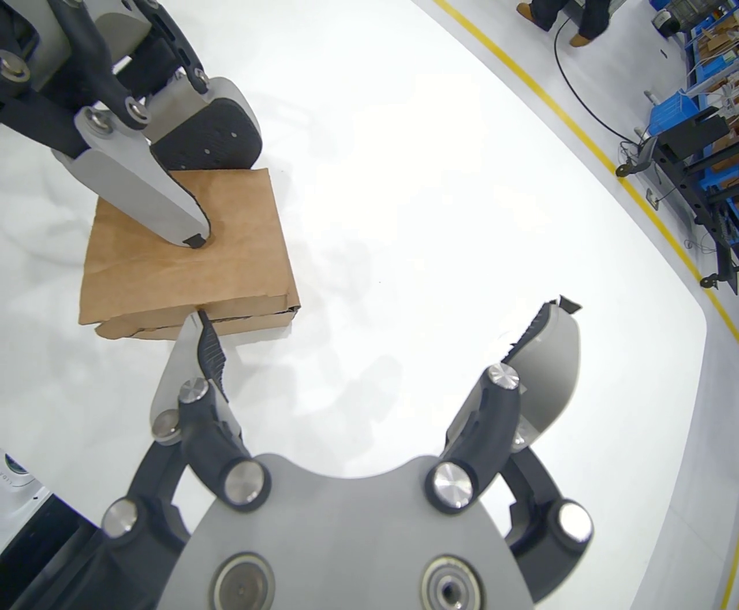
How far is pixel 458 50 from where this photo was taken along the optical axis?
33.2 centimetres

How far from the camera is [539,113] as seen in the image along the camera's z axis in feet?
4.66

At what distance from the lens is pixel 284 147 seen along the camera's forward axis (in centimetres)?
24.8

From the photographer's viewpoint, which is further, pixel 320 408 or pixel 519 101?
pixel 519 101

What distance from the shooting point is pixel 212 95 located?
0.12m

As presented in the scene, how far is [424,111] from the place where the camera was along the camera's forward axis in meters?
0.30

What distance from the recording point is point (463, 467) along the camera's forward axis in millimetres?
62

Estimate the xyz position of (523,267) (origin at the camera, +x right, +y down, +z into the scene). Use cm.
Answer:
(18.5, -2.9, 30.0)

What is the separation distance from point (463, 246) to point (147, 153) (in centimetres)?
26.2

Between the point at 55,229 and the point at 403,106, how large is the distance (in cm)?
32.8

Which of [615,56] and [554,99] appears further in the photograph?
[615,56]

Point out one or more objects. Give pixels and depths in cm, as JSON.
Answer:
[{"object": "flat brown carton", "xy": [190, 271], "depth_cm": 12.1}]

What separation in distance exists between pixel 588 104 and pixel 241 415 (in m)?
2.47

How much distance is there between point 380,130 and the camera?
0.28 metres

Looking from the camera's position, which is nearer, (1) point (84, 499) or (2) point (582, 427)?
(1) point (84, 499)

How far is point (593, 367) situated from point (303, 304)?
34.1 centimetres

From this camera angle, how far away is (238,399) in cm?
20.4

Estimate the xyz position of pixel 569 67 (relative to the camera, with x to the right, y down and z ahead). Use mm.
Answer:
(1399, -1476, 1637)
